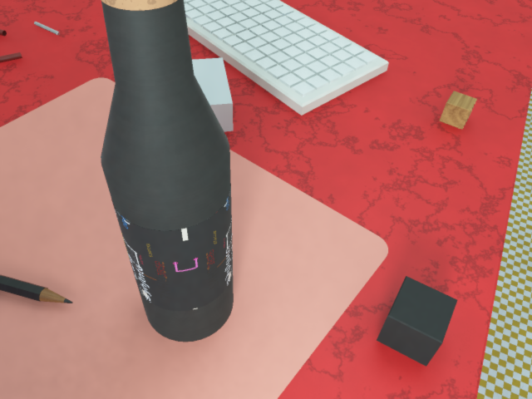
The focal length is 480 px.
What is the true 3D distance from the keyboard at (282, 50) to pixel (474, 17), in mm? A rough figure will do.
284 millimetres.
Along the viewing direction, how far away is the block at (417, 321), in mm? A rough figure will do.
287 millimetres.
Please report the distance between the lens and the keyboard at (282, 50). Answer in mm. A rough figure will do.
524 millimetres.
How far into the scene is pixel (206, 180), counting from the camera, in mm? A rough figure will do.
211 millimetres.
